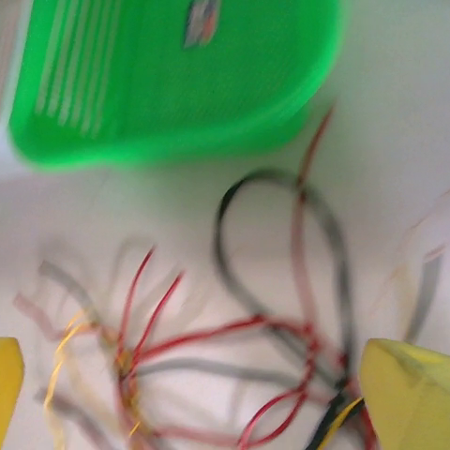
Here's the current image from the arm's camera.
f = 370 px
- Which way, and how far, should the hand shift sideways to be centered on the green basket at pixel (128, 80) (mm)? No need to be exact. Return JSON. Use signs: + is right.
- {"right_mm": -65}
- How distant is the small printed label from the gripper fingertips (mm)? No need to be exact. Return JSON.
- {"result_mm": 344}
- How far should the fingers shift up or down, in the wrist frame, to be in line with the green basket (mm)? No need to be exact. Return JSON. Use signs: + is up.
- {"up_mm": 35}
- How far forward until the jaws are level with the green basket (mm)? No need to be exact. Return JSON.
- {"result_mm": 344}
